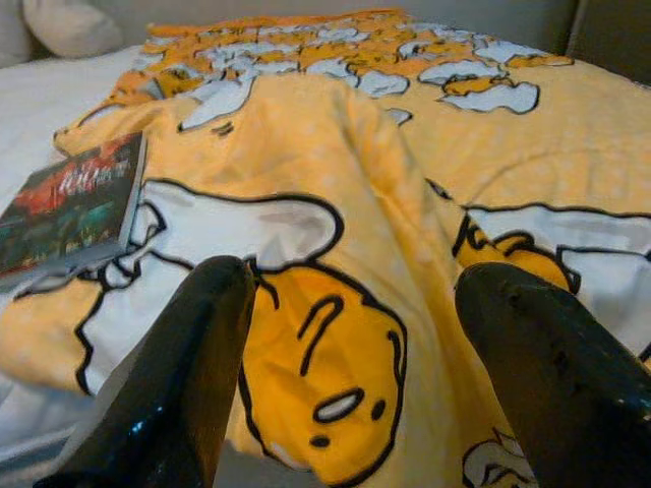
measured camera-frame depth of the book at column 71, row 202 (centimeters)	38
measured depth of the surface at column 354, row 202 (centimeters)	26
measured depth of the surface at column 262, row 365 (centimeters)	24
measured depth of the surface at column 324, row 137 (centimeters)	29
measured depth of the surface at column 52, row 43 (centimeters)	103
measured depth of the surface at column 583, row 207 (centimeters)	33
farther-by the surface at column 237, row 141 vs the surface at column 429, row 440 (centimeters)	13
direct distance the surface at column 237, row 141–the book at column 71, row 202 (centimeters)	17
